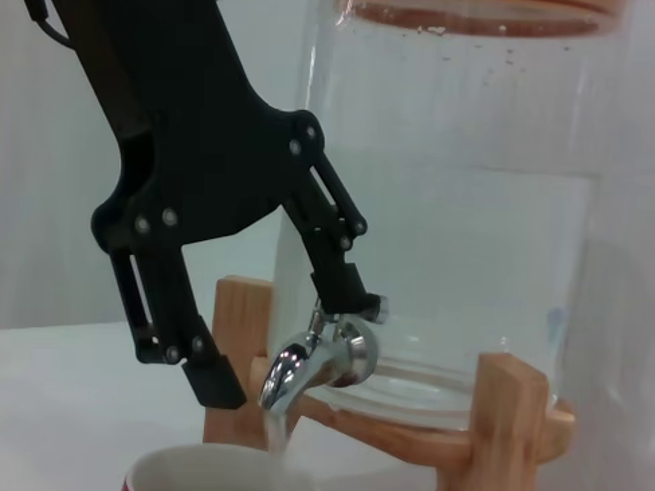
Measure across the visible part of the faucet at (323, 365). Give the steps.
True size ≈ 5.7 cm
Opposite edges: (283, 415), (362, 318)
Apparent size = sqrt((362 - 283)^2 + (415 - 318)^2) = 125 px
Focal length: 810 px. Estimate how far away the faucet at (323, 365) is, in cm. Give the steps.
Depth = focal length * true size / apparent size = 810 * 5.7 / 125 = 36.9 cm
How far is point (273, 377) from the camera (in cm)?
34.0
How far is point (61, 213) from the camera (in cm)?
103.5
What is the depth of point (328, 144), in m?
0.373
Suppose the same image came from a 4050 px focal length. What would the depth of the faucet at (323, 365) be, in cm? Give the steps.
Depth = focal length * true size / apparent size = 4050 * 5.7 / 125 = 184.7 cm
